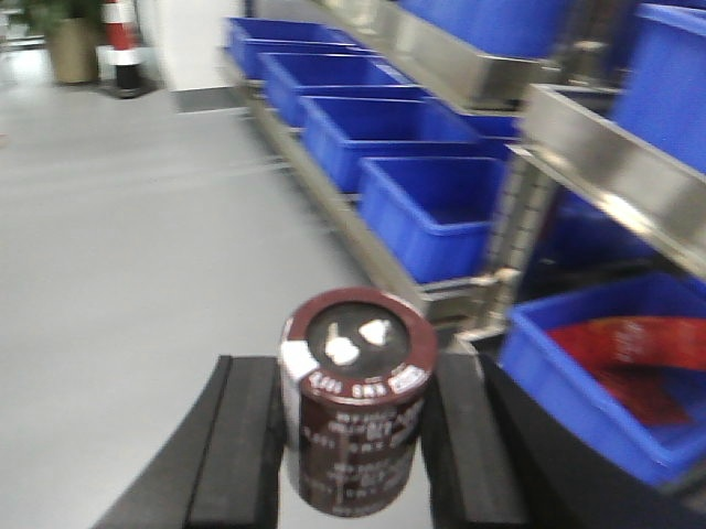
Q: How far away does the red packet near [634, 353] sit from the point where this was shot?
A: ~102.5 cm.
Q: What is the distance between the camera and the cylindrical capacitor near [355, 402]?
A: ~10.4 cm.
Q: I want to know how far the point at [453, 42] is from the camera.
A: ~109.6 cm.
Q: What is the depth value of the point at [445, 173]?
A: ~161.4 cm.
Q: Find the distance between the point at [280, 269] and the camera.
A: ~176.1 cm.
Q: Taking depth into account, what's the distance between the cylindrical capacitor near [355, 402] and the red packet near [634, 353]?
A: ~107.6 cm.
Q: What's the straight distance from the point at [442, 55] over to the point at [280, 269]?
A: ~88.7 cm.
Q: Need depth of the point at [595, 195] from the camera.
A: ~76.3 cm.
